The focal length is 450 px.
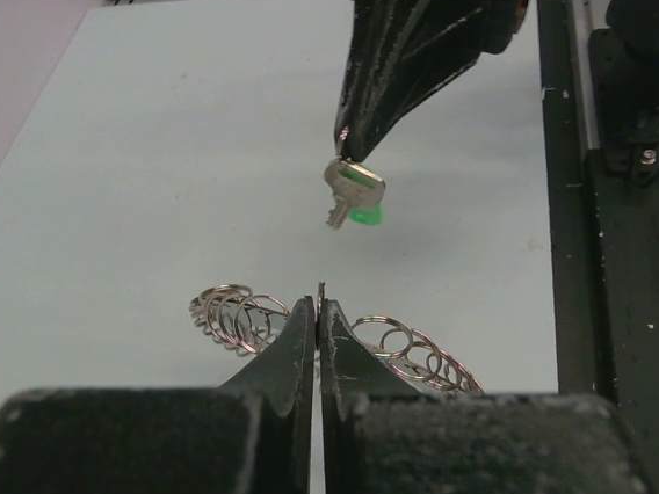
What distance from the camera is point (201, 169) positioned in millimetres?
552

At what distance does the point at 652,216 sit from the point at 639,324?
0.11 metres

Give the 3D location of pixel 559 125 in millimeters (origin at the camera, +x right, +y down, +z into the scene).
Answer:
(252, -133, 499)

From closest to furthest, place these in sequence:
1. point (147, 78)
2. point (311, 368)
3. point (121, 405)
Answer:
point (121, 405), point (311, 368), point (147, 78)

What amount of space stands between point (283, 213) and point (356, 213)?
12.42 inches

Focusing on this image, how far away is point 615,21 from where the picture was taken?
40.1 centimetres

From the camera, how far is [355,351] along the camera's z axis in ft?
0.32

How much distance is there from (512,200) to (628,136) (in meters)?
0.13

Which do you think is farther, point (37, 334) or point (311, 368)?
point (37, 334)

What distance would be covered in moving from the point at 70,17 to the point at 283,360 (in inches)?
33.54

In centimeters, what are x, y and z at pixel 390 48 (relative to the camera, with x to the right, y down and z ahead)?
(2.1, -6.7, 15.4)

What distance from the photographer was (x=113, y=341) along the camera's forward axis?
465mm

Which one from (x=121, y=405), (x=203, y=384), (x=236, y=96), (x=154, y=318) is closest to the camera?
(x=121, y=405)

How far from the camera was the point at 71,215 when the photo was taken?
21.96 inches

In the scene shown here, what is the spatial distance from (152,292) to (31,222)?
219 mm

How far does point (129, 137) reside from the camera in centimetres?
60.3

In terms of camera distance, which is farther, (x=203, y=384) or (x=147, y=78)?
(x=147, y=78)

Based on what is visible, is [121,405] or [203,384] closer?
[121,405]

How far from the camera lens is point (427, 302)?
1.385ft

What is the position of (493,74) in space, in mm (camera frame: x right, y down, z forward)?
(193, -202, 536)

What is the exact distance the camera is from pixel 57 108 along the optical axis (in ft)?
2.16

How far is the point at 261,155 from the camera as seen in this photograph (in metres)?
0.54

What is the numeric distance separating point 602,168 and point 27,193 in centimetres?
68.4
